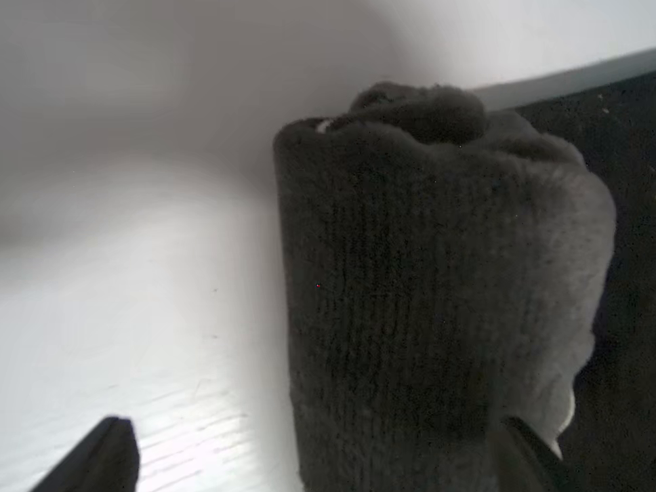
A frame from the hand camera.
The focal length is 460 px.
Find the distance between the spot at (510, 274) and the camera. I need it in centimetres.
Looks like 10.0 cm.
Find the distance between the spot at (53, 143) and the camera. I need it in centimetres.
Looks like 12.8 cm.
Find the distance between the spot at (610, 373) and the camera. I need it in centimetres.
Looks like 24.1 cm.
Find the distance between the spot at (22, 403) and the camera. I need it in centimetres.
Looks like 13.9 cm.
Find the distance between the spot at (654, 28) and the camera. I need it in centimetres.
Looks like 24.8 cm.
